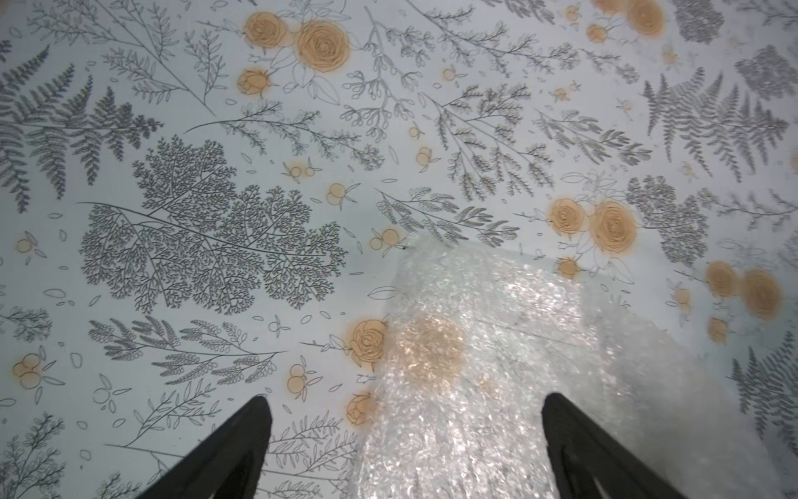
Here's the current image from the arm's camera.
Is the closest approach of the TCP's axis to the bubble wrap located at x=500, y=335 within 2 inches? (yes/no)
=> no
Tell me how much farther the gripper must advance to line up with the bubble wrap located at x=500, y=335. (Unit: inches) Round it. Digits only.
=> 4
